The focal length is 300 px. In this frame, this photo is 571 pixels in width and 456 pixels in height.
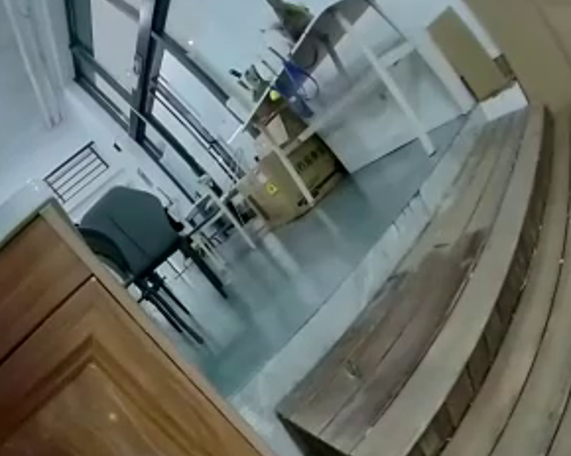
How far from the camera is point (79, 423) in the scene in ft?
0.561

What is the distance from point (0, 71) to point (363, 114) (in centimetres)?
539.4

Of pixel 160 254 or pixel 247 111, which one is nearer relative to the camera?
pixel 160 254

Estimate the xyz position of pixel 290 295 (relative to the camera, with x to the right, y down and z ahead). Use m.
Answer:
(0.022, 0.226, 1.032)

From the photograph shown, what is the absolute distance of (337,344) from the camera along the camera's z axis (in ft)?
2.524

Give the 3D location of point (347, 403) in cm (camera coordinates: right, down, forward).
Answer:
(14.6, 33.7, 55.4)

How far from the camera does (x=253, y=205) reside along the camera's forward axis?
2.517 meters

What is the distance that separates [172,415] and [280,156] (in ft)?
6.927

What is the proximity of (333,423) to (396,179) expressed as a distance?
46.78 inches

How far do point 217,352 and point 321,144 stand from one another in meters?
1.908

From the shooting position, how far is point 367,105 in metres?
2.096

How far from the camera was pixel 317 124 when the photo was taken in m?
2.135

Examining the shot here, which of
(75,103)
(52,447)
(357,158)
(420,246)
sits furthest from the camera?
(75,103)

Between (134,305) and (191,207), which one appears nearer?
(134,305)

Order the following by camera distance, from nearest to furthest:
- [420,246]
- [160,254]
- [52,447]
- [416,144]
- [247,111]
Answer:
[52,447] → [420,246] → [160,254] → [416,144] → [247,111]

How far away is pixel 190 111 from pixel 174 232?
3.003 m

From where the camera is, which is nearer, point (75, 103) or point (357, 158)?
point (357, 158)

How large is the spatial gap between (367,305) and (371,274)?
96mm

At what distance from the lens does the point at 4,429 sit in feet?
0.435

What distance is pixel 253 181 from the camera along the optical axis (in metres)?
2.337

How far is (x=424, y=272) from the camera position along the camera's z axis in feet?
2.762

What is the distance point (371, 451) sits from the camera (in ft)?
1.393

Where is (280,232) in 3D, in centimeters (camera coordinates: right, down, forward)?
(-3.3, 3.3, 219.8)
